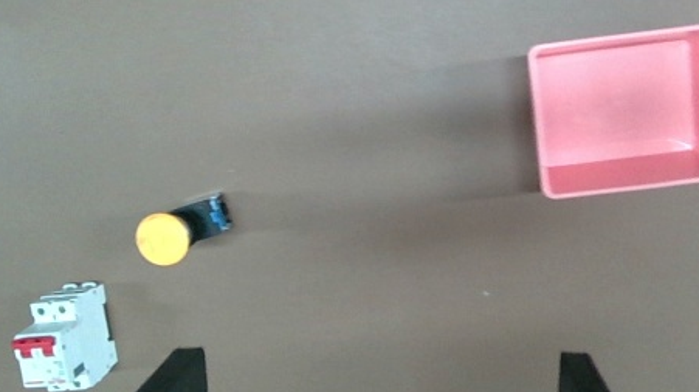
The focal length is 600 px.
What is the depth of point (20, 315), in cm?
52.4
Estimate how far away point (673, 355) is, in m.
0.513
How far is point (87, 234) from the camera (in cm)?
51.2
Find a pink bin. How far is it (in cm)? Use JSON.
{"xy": [636, 109], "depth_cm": 48.3}
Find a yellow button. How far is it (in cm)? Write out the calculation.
Position in the image: (161, 233)
Endpoints: (135, 240), (189, 240)
Size in pixels = 189 - 135 = 54 px
Real size: about 4.0 cm
Depth = focal length * real size / size in pixels = 600 * 4.0 / 54 = 44.4 cm
